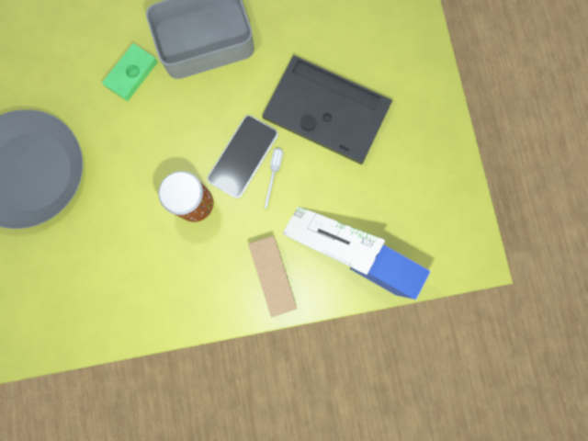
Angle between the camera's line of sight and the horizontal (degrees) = 82
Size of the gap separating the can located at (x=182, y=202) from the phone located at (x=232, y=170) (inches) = 0.4
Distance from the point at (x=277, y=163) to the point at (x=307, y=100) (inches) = 5.5
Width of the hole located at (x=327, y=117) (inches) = 0.7
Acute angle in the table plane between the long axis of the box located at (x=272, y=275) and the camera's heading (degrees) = 22
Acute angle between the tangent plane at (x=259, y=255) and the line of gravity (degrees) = 90
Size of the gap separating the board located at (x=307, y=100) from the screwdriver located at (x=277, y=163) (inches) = 1.7
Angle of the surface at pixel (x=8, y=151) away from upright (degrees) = 90
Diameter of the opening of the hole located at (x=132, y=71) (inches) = 1.1
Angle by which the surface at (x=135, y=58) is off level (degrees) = 0
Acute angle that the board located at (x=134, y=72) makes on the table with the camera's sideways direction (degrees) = 56
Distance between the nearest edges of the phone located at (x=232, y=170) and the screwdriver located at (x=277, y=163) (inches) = 0.4
